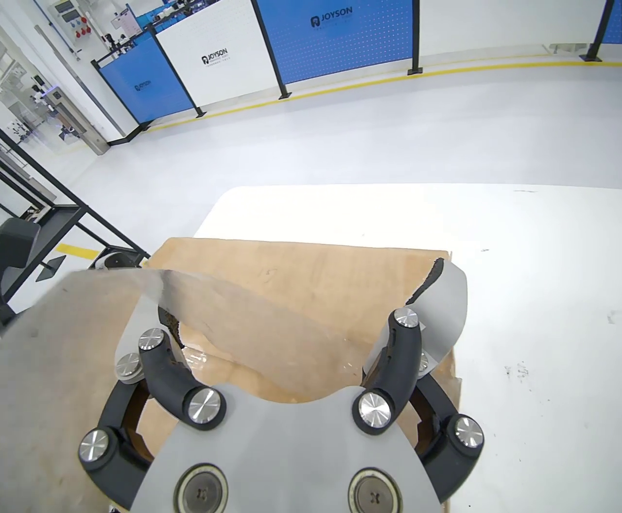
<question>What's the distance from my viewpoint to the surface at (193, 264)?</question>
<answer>0.261 metres or so.</answer>
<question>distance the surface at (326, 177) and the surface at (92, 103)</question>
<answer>They're about 4.121 metres apart.</answer>
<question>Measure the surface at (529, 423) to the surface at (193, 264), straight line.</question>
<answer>Straight line: 0.395 metres.</answer>
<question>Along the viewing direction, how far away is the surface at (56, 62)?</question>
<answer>Approximately 2.941 metres.</answer>
